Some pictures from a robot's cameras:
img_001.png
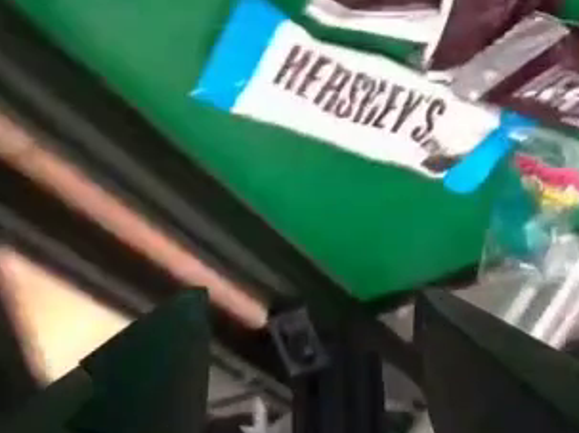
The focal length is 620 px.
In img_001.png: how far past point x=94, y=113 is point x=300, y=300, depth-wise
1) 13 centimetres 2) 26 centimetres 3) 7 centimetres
3)
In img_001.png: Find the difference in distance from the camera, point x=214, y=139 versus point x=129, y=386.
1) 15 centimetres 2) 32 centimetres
1)
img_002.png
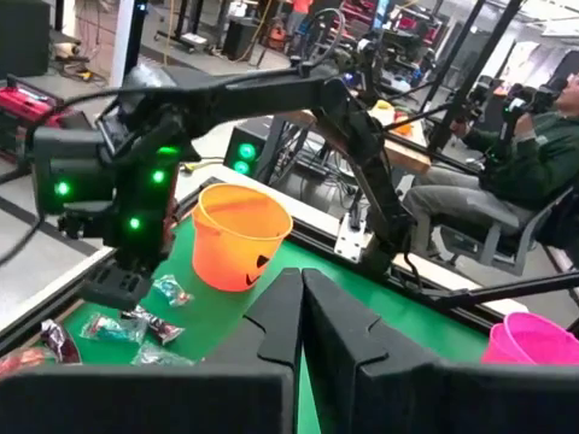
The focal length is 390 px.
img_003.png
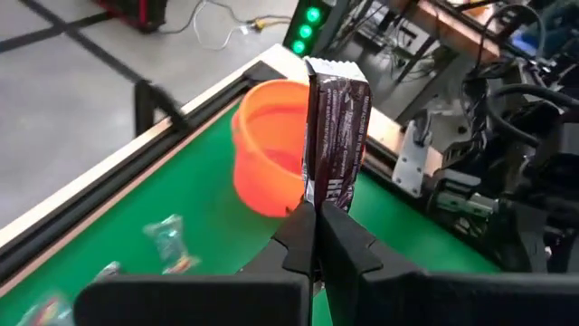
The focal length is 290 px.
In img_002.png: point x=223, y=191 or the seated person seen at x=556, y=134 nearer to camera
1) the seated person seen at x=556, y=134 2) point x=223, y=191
2)
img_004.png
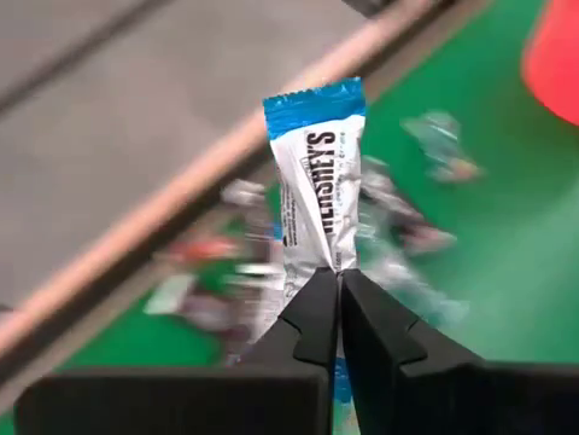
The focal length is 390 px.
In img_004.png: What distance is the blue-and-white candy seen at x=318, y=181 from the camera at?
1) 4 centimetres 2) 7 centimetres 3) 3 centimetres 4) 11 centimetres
4)
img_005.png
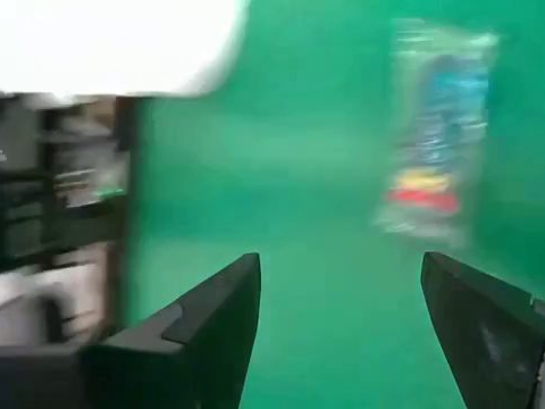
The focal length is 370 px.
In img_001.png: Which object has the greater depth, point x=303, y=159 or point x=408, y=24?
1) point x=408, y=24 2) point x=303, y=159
2)
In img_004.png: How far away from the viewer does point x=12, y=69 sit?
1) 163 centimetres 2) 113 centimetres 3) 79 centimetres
1)
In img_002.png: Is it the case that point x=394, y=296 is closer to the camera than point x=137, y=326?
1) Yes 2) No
2)
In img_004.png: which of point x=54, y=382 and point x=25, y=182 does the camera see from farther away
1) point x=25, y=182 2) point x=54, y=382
1)
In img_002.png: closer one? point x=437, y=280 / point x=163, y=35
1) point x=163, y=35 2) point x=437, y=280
2)
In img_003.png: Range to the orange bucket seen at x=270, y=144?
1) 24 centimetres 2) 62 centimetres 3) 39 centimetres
3)
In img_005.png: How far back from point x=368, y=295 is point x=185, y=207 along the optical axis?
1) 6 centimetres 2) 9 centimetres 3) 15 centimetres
3)
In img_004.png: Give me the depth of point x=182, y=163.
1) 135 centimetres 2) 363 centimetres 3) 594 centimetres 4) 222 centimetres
1)
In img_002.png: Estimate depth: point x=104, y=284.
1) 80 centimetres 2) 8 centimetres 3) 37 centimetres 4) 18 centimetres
3)
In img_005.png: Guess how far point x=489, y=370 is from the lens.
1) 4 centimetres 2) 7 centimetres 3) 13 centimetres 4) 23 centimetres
2)
